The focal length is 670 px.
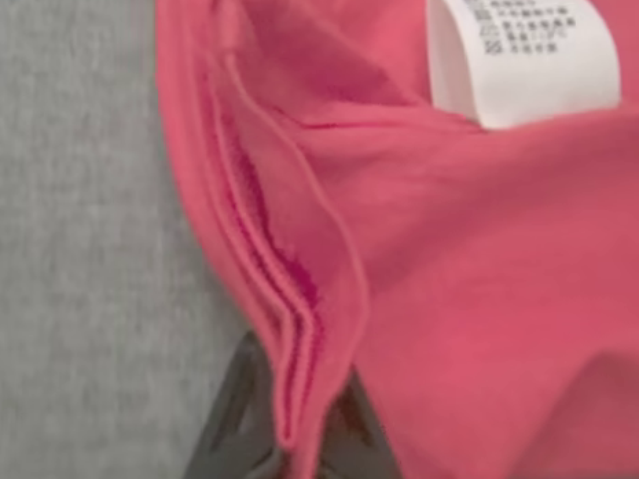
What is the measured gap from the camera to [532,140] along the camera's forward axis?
11.3 cm

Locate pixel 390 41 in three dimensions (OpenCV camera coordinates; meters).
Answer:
(0.013, -0.037, 0.129)

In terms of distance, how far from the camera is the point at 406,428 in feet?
0.320

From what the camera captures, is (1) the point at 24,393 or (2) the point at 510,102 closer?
(1) the point at 24,393

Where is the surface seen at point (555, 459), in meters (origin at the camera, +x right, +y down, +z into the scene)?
(0.037, 0.035, 0.105)

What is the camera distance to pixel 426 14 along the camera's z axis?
0.134m

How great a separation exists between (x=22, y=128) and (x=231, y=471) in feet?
0.224

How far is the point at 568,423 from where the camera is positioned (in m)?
0.106

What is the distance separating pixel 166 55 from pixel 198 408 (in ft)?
0.195

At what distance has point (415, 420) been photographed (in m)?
0.098

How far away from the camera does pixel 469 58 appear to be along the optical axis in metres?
0.114

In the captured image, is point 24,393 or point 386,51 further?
point 386,51

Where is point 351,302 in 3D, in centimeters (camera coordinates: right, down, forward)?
(0.4, 0.9, 9.3)

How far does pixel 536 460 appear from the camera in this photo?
104 millimetres

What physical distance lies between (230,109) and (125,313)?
3.6cm

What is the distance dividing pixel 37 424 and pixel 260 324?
0.114ft

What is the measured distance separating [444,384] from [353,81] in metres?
0.053

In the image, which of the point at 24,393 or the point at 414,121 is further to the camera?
the point at 414,121

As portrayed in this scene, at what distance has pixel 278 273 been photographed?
9.6cm

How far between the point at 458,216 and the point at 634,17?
7.1cm

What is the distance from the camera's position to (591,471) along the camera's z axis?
0.107m
